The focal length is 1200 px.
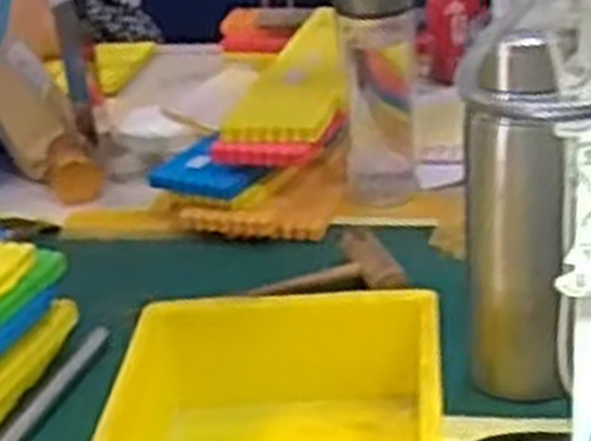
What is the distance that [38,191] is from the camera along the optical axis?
1090mm

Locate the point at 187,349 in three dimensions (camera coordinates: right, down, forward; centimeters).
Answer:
(-6.4, 7.7, 71.9)

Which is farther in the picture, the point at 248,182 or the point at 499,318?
the point at 248,182

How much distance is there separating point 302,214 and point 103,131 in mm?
263

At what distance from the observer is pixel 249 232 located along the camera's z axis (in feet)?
3.174

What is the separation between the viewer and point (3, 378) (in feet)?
2.455

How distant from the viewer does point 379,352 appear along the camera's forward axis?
2.308 feet

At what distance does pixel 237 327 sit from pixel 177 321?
1.40 inches

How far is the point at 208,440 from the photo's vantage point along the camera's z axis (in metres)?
0.711

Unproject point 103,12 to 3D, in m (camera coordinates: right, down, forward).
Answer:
(-0.266, -0.289, 1.729)

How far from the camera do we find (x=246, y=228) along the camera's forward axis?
3.173ft

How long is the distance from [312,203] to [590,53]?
55.1 cm

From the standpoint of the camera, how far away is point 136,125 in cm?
118.2

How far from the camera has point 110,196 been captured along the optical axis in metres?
1.041

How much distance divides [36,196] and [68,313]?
28.2 cm

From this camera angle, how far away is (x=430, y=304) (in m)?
0.688

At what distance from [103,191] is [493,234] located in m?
0.451

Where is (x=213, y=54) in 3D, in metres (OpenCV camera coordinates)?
(-0.090, -0.183, 1.357)

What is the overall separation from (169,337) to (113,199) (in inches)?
13.68
